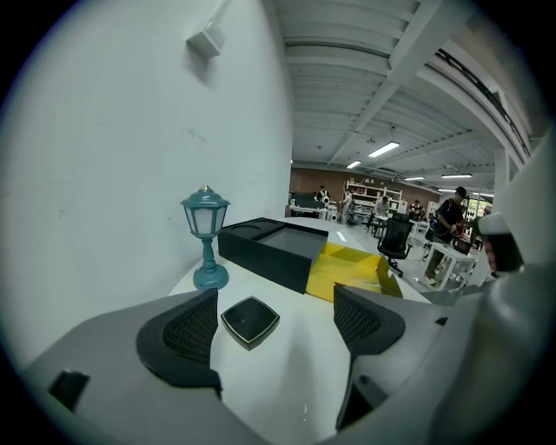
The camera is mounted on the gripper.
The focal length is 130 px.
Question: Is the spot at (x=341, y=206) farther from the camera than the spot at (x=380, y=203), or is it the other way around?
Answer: spot at (x=341, y=206)

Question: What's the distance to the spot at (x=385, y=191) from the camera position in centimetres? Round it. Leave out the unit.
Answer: 407

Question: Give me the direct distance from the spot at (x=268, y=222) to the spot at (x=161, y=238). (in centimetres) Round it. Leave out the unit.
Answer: 32

